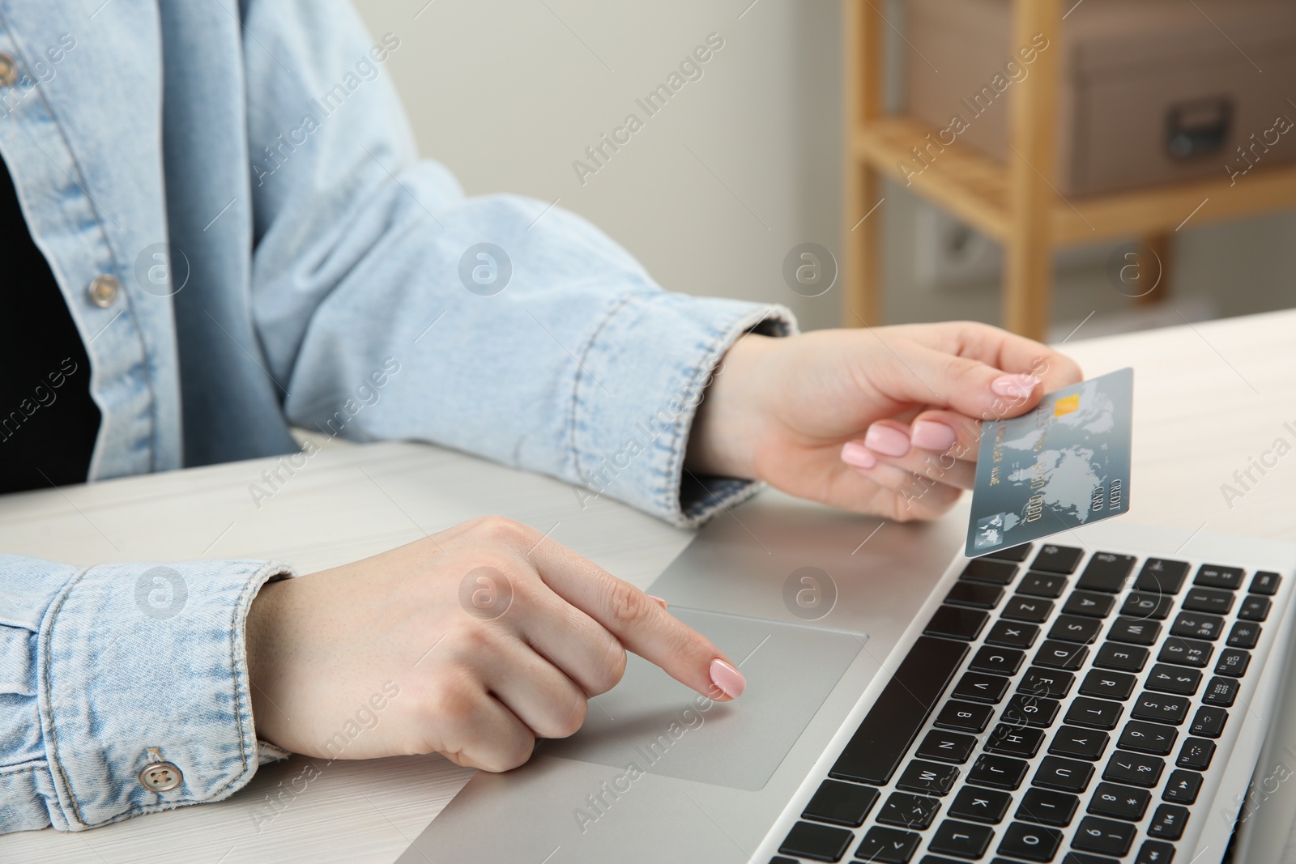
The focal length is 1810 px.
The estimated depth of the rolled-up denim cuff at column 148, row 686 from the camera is 0.602m.
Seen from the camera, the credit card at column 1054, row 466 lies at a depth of 0.665m.
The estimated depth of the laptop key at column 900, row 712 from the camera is 0.596m.
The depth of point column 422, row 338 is 0.844m.
